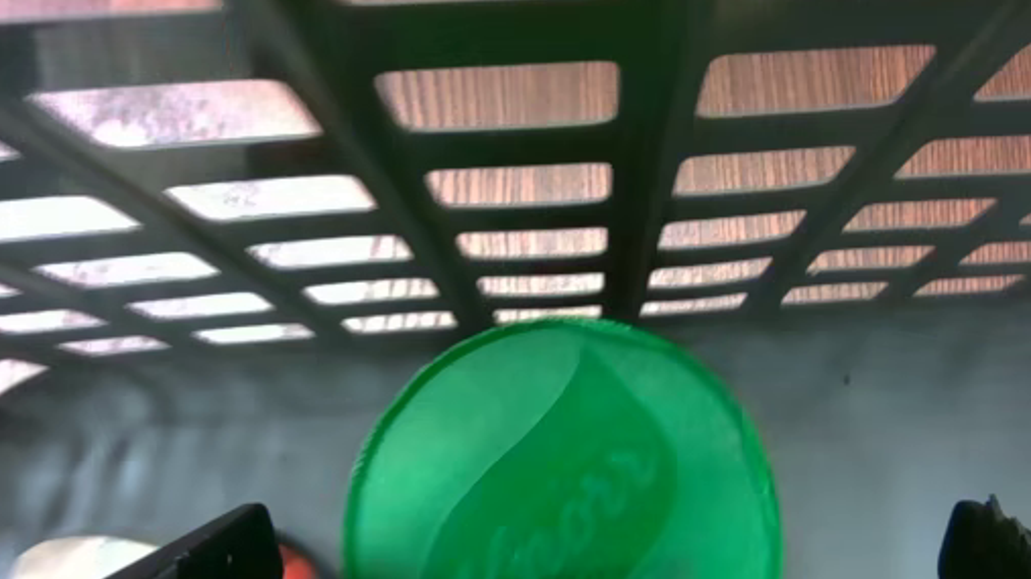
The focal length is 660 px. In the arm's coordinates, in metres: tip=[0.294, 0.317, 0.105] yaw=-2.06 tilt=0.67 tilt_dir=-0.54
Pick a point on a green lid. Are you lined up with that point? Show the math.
Green lid: pixel (564, 547)
Going straight down, the gripper lands at: (605, 537)
Error right in the picture ≈ -0.006 m
Error up in the picture ≈ -0.001 m
Picture right, in the arm's axes = (cos(yaw), sin(yaw)) = (cos(-2.06), sin(-2.06)) = (-0.470, -0.883)
Picture up, in the arm's axes = (-sin(yaw), cos(yaw)) = (0.883, -0.470)
Move = error right · picture right + error up · picture up = -0.006 · (-0.470, -0.883) + (-0.001) · (0.883, -0.470) = (0.002, 0.006) m
Target = tip + move = (0.294, 0.317) + (0.002, 0.006) = (0.296, 0.323) m
Distance to move = √(0.002² + 0.006²) = 0.006 m
Lined up (within 0.02 m)? 0.006 < 0.02, so yes
